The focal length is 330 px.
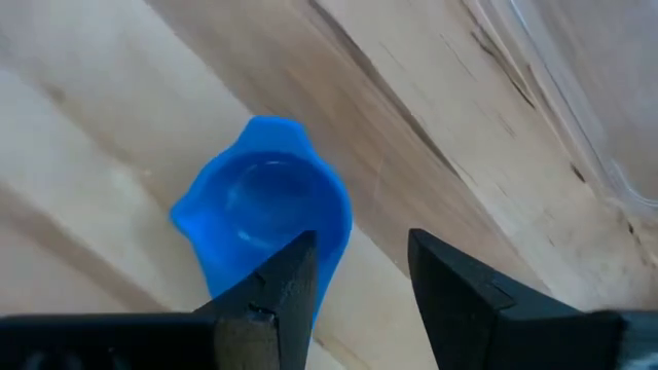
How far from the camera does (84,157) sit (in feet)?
0.410

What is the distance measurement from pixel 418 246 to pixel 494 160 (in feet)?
0.205

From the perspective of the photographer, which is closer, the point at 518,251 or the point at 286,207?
the point at 286,207

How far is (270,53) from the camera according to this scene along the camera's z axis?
0.383 ft

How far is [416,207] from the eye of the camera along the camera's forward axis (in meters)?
0.138

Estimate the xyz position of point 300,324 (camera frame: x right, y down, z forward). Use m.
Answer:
(-0.008, 0.031, 0.075)

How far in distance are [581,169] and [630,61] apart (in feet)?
0.138

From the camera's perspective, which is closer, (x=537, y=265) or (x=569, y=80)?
(x=569, y=80)

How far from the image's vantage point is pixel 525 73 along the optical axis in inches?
4.81

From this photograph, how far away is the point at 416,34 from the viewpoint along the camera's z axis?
0.383ft

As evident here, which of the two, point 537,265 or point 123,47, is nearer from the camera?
point 123,47

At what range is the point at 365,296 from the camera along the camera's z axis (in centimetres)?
15.1

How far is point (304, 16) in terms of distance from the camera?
113 mm

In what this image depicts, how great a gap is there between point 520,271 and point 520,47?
9.6 centimetres

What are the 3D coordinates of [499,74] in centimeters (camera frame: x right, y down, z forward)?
(6.0, -4.1, 12.2)

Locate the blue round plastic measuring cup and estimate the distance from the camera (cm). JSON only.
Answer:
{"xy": [269, 222], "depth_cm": 12.4}

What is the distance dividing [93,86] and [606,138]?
19.5 cm

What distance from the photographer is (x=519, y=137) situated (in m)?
0.130
